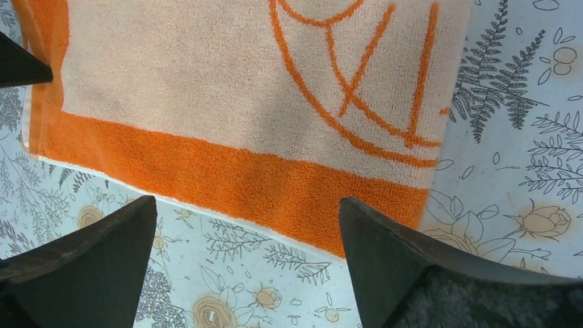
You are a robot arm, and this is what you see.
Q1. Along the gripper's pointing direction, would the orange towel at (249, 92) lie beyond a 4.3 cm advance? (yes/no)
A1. yes

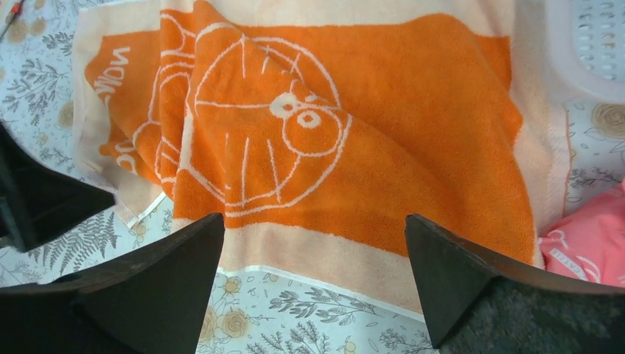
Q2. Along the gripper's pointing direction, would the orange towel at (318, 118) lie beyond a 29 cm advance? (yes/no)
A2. no

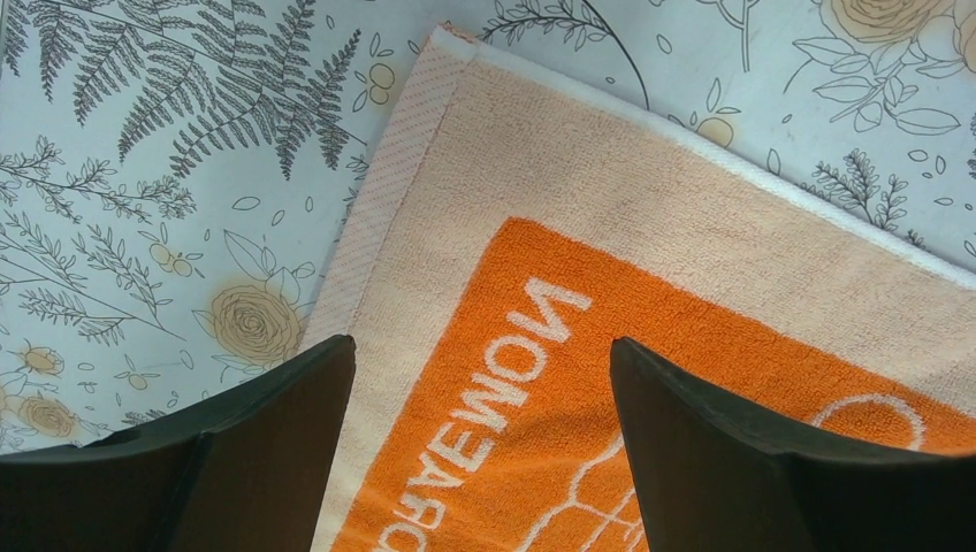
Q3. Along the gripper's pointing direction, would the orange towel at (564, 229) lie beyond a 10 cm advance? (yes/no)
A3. no

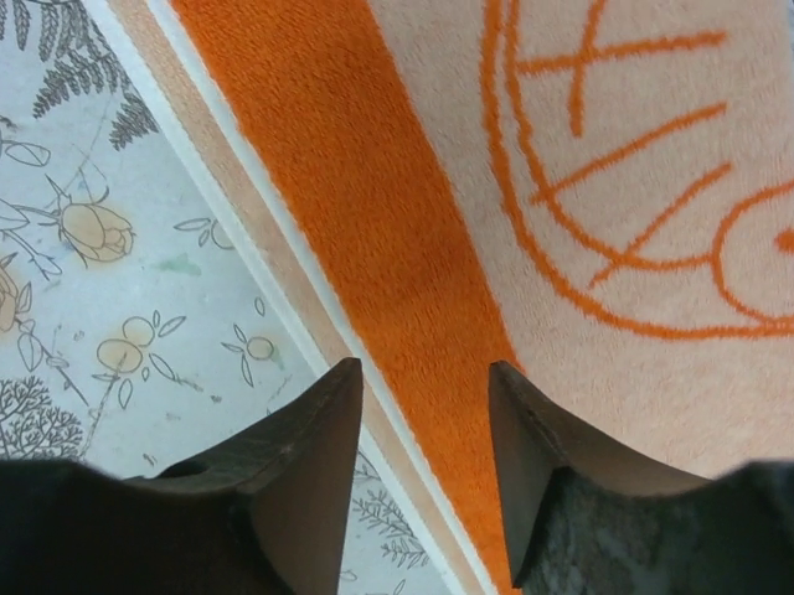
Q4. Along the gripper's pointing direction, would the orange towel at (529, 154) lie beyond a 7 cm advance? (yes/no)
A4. no

